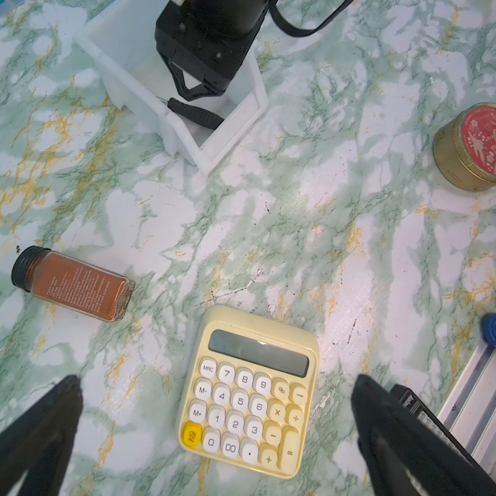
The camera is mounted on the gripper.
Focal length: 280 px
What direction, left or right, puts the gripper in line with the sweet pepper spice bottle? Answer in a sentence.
Aligning the TCP with the sweet pepper spice bottle requires a shift to the left.
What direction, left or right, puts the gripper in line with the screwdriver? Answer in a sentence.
Aligning the TCP with the screwdriver requires a shift to the left.
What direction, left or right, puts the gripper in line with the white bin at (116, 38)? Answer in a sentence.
Aligning the TCP with the white bin requires a shift to the left.
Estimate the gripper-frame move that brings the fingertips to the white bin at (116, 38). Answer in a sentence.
In gripper coordinates, the offset from the fingertips to the white bin at (116, 38) is 10.4 cm to the left, 12.8 cm up and 30.9 cm forward.
